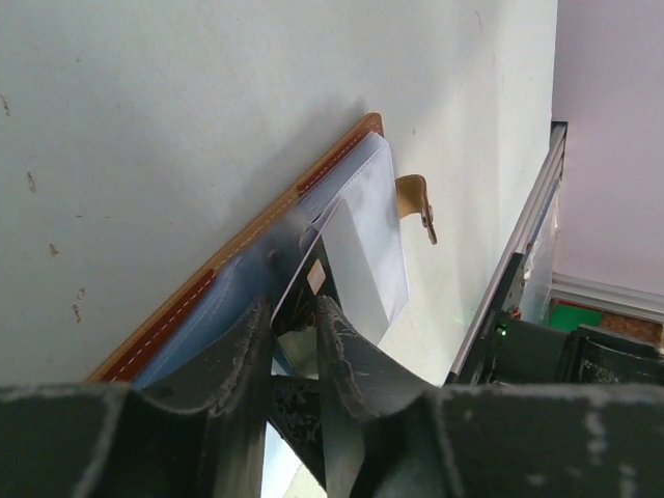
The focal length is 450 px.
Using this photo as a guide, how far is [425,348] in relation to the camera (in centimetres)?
31.6

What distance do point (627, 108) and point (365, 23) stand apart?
1.618 feet

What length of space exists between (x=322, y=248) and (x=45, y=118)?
94 millimetres

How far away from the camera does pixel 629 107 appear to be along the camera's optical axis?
534 mm

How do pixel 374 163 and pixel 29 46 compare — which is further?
pixel 374 163

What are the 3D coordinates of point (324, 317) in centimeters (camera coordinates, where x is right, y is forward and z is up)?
(-0.2, 11.8, -1.8)

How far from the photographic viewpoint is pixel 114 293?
0.106 meters

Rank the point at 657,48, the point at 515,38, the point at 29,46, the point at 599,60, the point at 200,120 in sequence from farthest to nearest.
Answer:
the point at 599,60
the point at 657,48
the point at 515,38
the point at 200,120
the point at 29,46

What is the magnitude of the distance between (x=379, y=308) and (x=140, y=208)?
130 mm

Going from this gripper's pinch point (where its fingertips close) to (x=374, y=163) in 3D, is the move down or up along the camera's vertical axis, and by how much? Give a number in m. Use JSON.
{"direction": "up", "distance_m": 0.052}

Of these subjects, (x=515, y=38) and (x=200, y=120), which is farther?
(x=515, y=38)

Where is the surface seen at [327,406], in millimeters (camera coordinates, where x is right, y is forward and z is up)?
(-1, 96, -34)

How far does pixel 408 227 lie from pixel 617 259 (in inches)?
23.16

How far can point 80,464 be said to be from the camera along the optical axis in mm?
29

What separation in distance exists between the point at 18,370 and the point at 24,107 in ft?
0.181

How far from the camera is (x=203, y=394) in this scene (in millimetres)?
69

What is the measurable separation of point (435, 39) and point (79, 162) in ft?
0.630

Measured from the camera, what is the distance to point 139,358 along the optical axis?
11.3 centimetres

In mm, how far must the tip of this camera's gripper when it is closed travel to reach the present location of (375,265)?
60

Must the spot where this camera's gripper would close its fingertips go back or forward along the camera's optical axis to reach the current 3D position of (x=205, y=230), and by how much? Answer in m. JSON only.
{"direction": "back", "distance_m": 0.022}

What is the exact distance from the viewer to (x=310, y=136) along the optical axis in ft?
0.522

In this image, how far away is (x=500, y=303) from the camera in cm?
43.8

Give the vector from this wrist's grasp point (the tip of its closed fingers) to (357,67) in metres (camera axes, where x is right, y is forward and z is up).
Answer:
(0.023, 0.027, 0.089)

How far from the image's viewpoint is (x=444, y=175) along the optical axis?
0.277 metres

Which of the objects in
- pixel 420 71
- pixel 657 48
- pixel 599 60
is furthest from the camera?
pixel 599 60

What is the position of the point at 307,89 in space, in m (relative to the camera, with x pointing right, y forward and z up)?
(-0.009, 0.152, 0.055)
